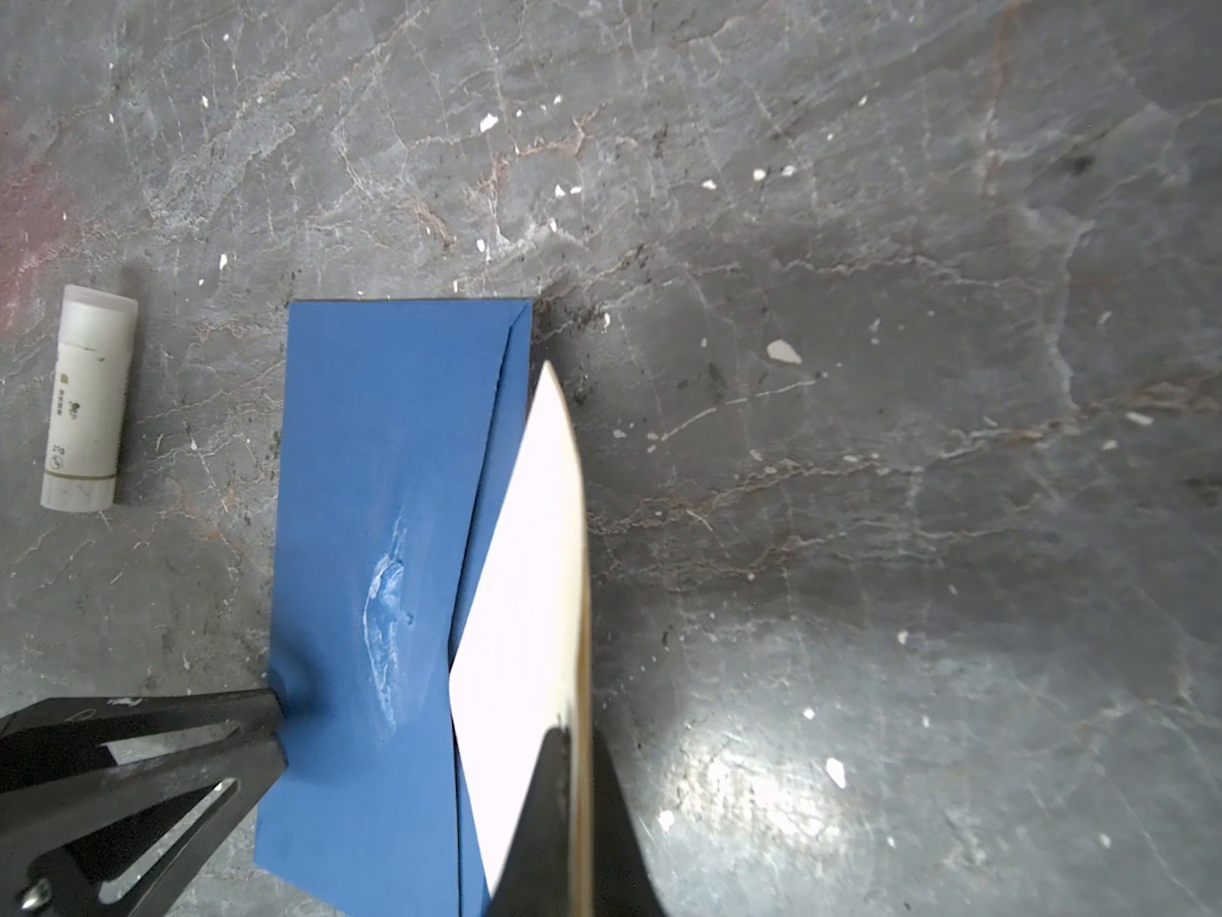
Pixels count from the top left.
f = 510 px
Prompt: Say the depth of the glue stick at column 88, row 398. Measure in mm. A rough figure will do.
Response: Close to 234 mm.

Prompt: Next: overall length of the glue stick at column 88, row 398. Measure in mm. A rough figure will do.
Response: close to 96 mm

